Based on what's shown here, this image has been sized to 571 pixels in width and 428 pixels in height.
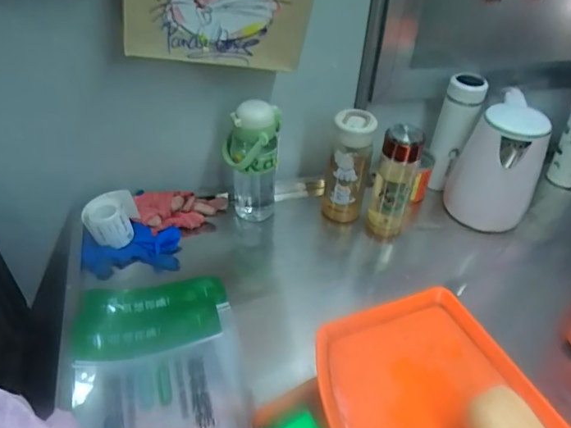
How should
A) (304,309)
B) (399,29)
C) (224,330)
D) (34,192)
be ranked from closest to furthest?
1. (224,330)
2. (399,29)
3. (34,192)
4. (304,309)

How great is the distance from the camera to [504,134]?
748 millimetres

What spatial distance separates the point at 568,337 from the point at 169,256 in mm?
630

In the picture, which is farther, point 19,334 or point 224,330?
point 19,334

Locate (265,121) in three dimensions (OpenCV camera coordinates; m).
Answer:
(-0.032, -0.147, 0.735)

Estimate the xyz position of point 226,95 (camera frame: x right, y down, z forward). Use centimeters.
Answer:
(-9.8, -19.8, 77.4)

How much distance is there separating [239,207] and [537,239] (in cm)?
71.1

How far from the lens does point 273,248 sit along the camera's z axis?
911 mm

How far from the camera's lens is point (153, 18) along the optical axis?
626 millimetres

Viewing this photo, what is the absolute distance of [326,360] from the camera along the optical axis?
1.673ft

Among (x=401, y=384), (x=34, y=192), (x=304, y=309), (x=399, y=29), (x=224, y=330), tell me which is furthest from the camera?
(x=304, y=309)

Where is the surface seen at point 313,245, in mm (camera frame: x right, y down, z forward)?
(56, 63, 916)

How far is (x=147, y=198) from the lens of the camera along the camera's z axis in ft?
2.75

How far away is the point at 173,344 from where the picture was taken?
26.16 inches

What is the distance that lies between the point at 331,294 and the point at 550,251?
2.498 ft

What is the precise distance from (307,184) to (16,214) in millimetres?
557

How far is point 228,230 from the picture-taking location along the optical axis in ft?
2.85

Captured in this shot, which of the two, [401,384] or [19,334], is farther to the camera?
[19,334]

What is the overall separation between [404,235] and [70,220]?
0.66 m

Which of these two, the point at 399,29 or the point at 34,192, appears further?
the point at 34,192

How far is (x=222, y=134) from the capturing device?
0.86 metres

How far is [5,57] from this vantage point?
681mm

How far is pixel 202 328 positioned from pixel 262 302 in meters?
0.47
